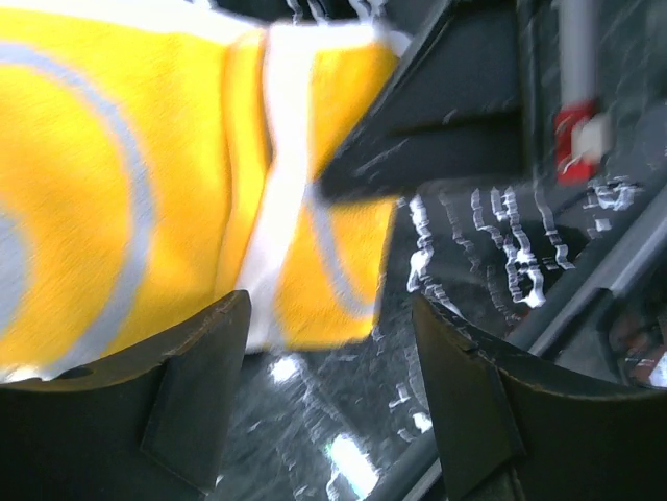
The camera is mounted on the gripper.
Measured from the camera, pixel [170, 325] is 14 centimeters away.
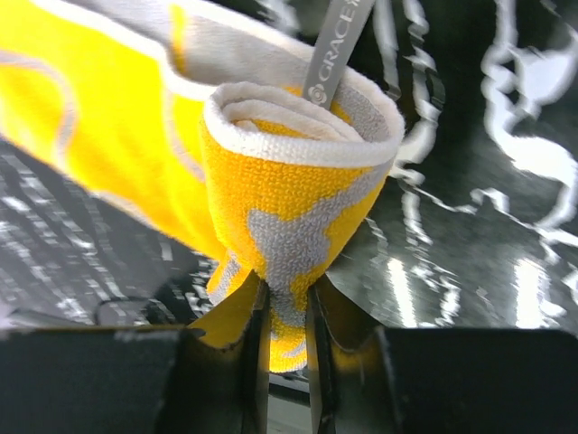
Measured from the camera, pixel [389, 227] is 16 centimeters away.
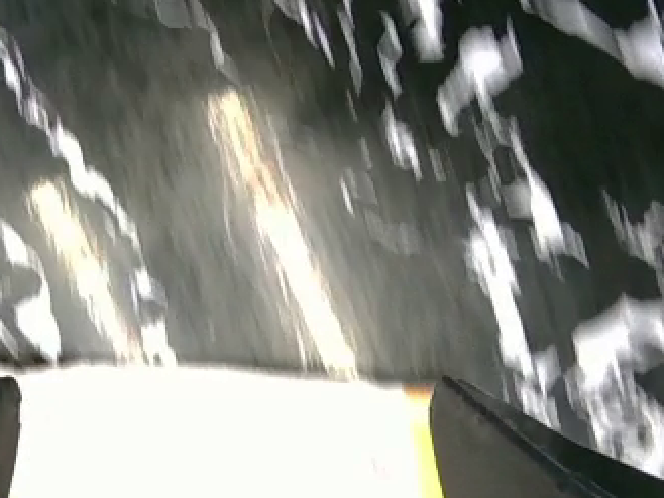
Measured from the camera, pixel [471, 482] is 13 centimeters away.
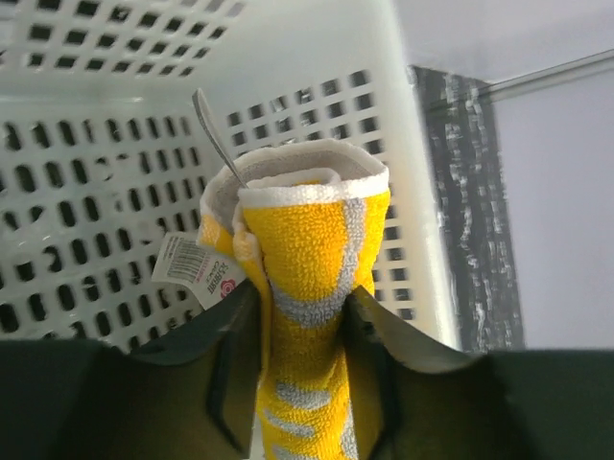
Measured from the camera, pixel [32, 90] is 14 centimeters away.
